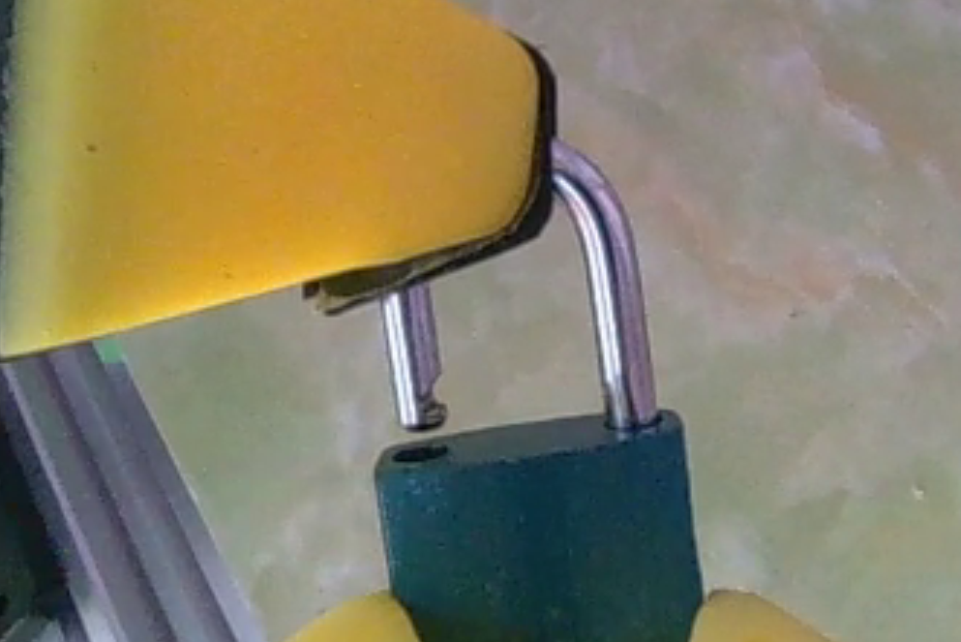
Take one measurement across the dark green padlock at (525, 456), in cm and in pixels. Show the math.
Real size ≈ 2.3 cm
Edges: (375, 479), (682, 434)
Size in the image = sqrt((682 - 375)^2 + (479 - 434)^2) = 310 px
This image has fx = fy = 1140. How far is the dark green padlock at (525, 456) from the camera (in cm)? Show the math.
Distance from the camera = focal length * real size / size in the image = 1140 * 2.3 / 310 = 8.5 cm
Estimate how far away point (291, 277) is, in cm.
7.8
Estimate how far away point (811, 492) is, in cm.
23.2
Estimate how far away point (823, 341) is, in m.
0.241
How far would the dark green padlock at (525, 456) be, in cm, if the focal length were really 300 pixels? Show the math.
Distance from the camera = focal length * real size / size in the image = 300 * 2.3 / 310 = 2.2 cm
